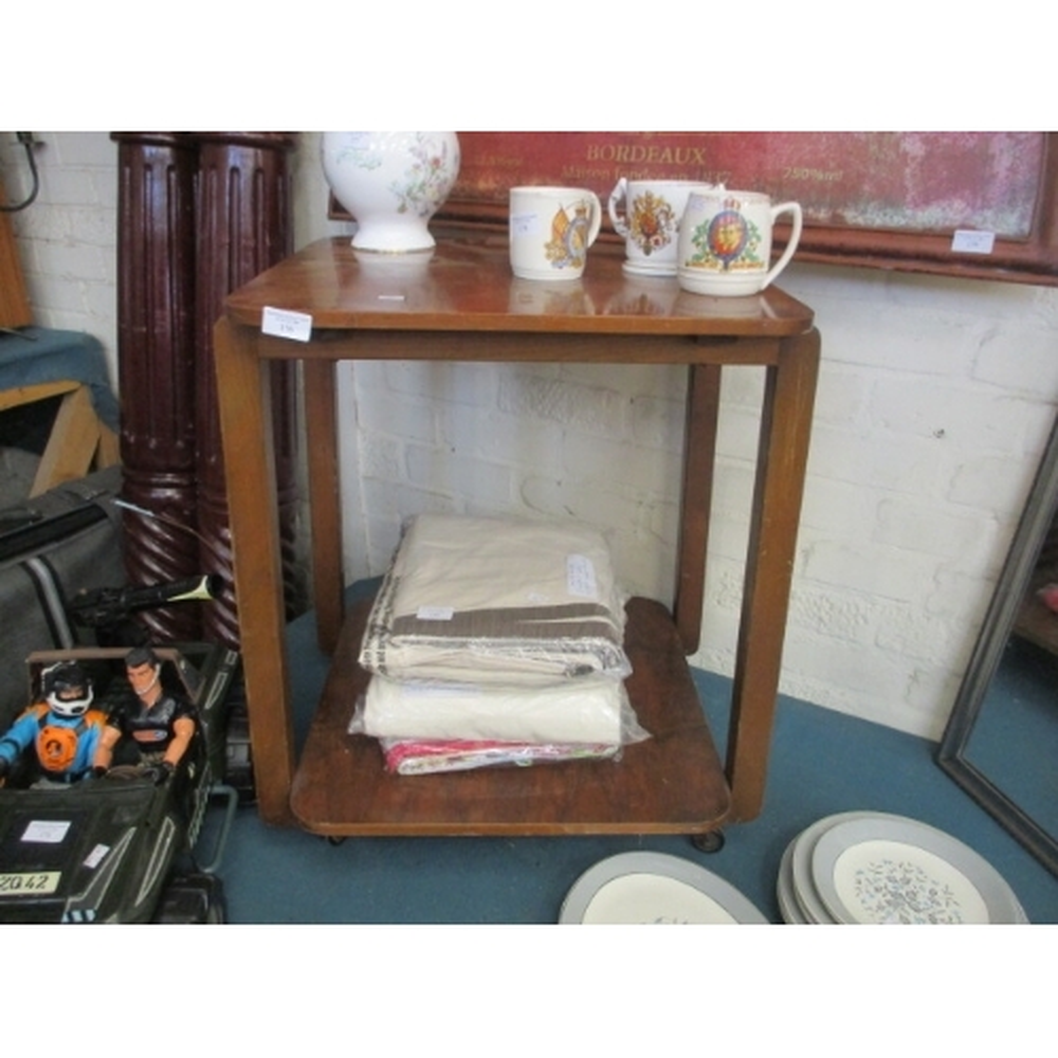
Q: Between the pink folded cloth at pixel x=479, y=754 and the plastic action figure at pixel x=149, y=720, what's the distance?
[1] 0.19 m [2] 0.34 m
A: 2
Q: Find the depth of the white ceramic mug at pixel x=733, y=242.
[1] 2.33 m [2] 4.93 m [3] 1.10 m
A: 3
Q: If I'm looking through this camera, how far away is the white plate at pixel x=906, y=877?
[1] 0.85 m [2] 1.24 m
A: 2
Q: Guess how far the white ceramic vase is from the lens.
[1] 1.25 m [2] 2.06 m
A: 1
